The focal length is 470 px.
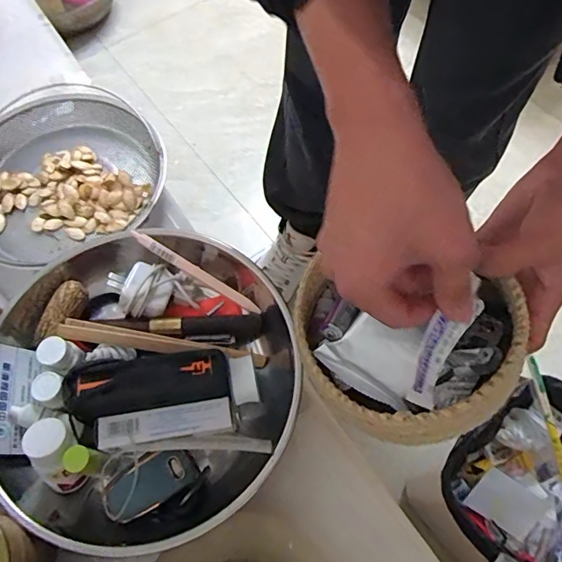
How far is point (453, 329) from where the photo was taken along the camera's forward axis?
0.971 ft

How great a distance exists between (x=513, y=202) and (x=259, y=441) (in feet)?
0.84

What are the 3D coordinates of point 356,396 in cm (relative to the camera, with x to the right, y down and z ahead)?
(5.6, 8.6, 35.5)

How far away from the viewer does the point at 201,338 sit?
425 mm

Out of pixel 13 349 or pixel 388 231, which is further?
pixel 13 349

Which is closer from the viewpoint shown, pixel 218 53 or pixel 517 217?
pixel 517 217

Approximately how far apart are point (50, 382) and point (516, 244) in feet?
1.18

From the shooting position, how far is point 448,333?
29.6cm

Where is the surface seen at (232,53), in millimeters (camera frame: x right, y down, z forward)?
(-129, -608, 1269)

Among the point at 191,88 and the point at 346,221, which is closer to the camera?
the point at 346,221

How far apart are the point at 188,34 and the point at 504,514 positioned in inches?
51.06

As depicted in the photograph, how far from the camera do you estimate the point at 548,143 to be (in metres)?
0.58

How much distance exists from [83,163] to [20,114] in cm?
9.4

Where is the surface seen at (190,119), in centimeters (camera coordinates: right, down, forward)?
(-22.3, -39.6, 116.1)

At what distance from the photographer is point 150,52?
1232 mm

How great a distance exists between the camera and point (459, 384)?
1.120ft

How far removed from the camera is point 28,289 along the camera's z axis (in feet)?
1.34

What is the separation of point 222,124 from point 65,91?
0.66 meters

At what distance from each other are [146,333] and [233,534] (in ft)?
0.58

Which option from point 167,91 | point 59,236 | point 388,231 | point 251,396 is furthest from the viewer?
point 167,91

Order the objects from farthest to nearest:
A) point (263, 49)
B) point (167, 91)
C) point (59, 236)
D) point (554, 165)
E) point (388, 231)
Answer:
point (263, 49)
point (167, 91)
point (59, 236)
point (554, 165)
point (388, 231)

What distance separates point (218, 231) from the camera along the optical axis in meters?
1.05

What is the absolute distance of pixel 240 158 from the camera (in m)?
1.12
